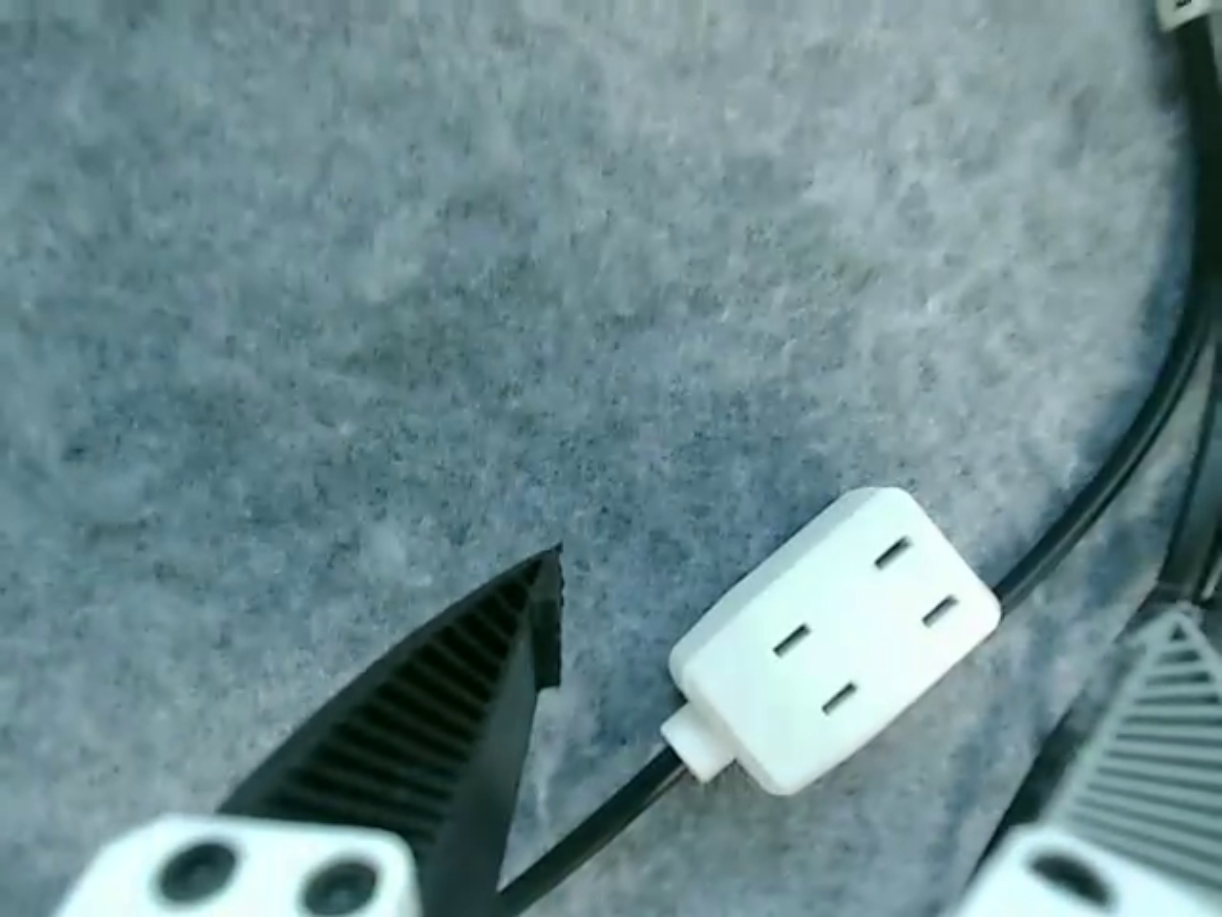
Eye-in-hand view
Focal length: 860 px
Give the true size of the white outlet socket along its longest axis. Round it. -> Estimated 6 cm.
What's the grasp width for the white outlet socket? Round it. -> Just about 3 cm.
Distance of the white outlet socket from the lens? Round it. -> Estimated at 14 cm.
